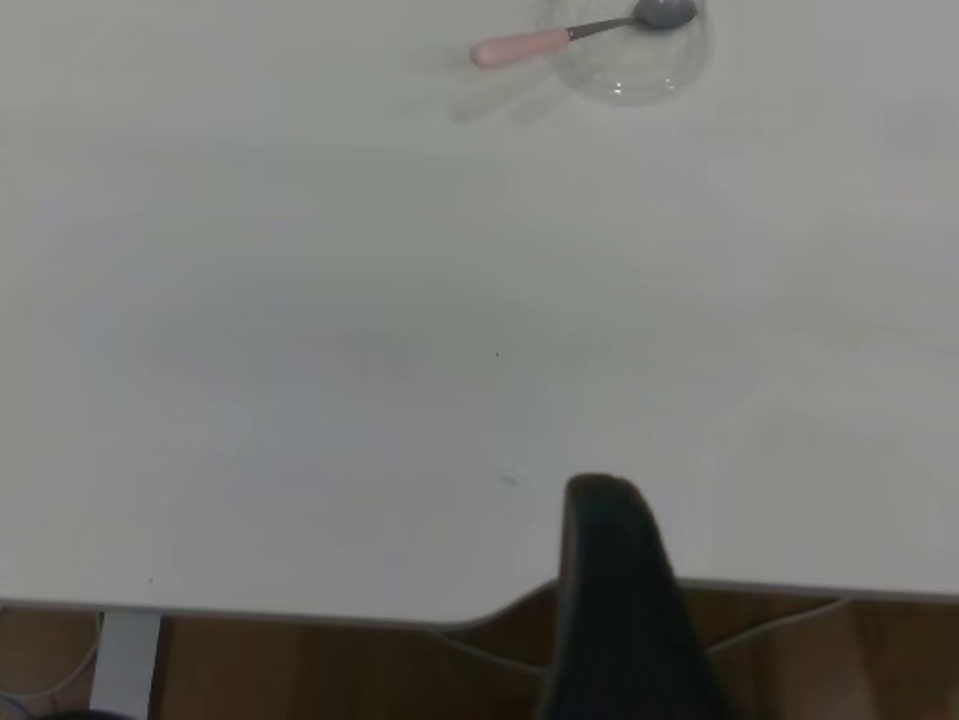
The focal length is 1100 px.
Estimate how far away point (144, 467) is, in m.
0.47
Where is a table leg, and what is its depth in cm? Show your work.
Position in the image: (123, 665)
Endpoints: (96, 659), (153, 667)
Size in pixels = √((153 − 96)² + (667 − 659)²) = 58 px
Real size ≈ 6.3 cm
Distance = focal length × real size / size in pixels = 1100 × 6.3 / 58 = 119.5 cm
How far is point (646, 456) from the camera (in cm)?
47.7
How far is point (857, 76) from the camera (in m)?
0.56
